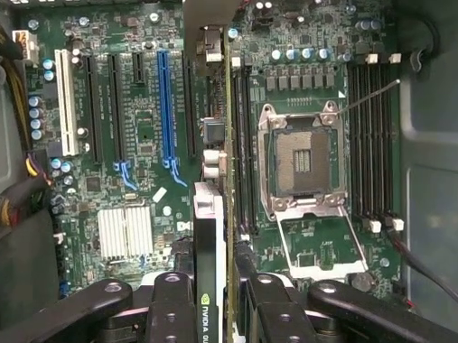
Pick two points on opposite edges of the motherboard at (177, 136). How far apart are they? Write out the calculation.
Real span: about 31.5 cm
Endpoints: (34, 140), (397, 130)
Span in pixels = sqrt((397 - 34)^2 + (140 - 130)^2) = 363 px
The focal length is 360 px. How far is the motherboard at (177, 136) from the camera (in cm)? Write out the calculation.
Distance = focal length * real span / span in pixels = 360 * 31.5 / 363 = 31.2 cm
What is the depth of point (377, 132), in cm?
31.0
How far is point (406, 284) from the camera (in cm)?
32.0
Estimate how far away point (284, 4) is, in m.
0.302
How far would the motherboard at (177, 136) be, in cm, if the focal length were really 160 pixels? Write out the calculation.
Distance = focal length * real span / span in pixels = 160 * 31.5 / 363 = 13.9 cm
